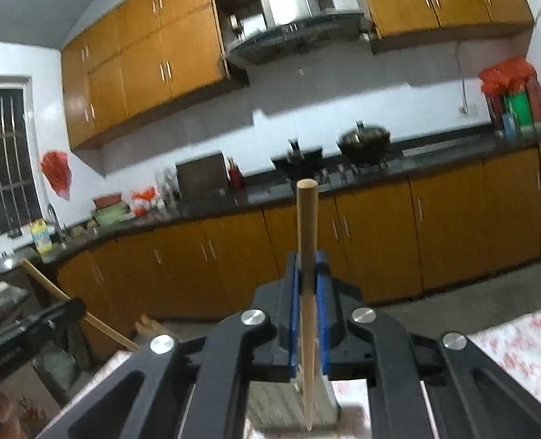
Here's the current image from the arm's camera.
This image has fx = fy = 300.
The distance from the camera to the spot at pixel column 209, row 117 is 2.04 m.
From where the picture was taken, the spot at pixel column 537, row 66 is about 1.10 m away.
The z-distance from the camera to the spot at pixel column 281, row 424 is 0.34 m.
From the lens, the spot at pixel column 118, row 74 is about 1.74 m away.
The z-distance from the camera to the spot at pixel column 175, row 208 is 1.94 m.
The spot at pixel column 73, row 206 has a depth from the camera of 2.09 m.
